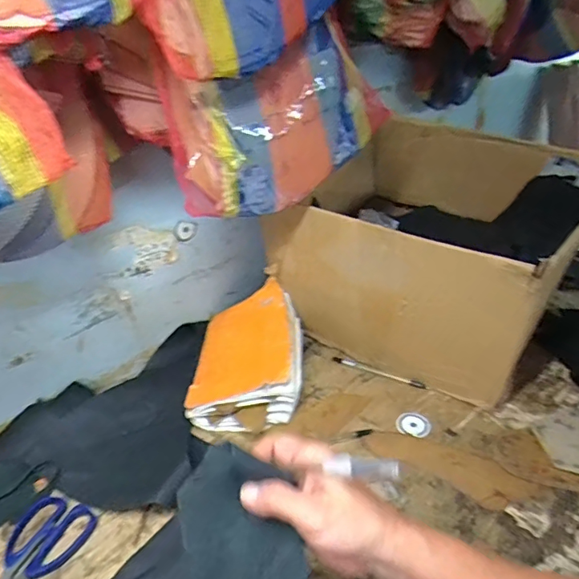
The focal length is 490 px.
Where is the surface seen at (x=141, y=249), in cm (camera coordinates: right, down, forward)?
(-19.8, -5.3, 66.1)

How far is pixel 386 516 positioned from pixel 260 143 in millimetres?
366

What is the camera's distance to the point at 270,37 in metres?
0.463

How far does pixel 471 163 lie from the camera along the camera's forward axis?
0.798 meters

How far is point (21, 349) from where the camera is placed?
0.602 m

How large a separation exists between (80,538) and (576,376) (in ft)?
2.111

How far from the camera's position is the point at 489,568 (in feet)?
1.042

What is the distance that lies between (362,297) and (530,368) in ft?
0.877

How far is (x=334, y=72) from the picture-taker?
1.856 ft

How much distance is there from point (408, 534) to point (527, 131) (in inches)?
56.58

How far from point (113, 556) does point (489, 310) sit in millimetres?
478

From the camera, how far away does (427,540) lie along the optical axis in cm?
32.2

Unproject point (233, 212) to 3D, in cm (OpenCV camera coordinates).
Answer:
(-5.8, -8.1, 51.6)

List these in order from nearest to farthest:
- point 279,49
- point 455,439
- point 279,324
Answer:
point 279,49 → point 455,439 → point 279,324

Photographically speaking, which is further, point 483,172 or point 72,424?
point 483,172

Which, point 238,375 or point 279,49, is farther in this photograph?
point 238,375

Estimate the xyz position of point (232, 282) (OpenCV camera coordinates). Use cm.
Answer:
(-9.3, -1.1, 79.6)

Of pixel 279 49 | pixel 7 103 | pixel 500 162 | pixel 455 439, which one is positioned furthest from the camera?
pixel 500 162

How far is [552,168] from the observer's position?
717 millimetres

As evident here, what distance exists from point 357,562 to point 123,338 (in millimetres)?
475

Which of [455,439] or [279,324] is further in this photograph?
[279,324]

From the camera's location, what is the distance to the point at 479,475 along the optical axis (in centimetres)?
55.5

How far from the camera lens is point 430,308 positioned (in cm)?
59.4
